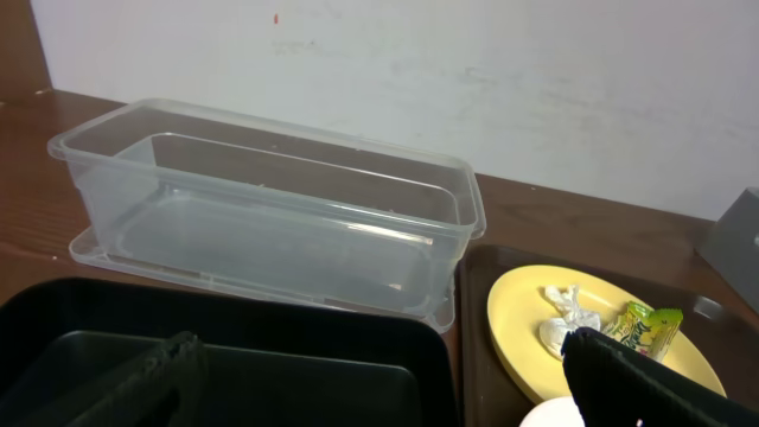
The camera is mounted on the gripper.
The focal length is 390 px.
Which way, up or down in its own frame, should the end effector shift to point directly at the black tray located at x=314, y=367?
Down.
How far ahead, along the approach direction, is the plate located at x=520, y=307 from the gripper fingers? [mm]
210 millimeters.
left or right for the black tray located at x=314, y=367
Left.
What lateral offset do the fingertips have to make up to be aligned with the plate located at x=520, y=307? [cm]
12.7 centimeters to the right.
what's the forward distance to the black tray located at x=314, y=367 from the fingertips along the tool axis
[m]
0.125 meters.
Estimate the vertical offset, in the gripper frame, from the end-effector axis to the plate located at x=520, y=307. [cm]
16.2 centimeters down.
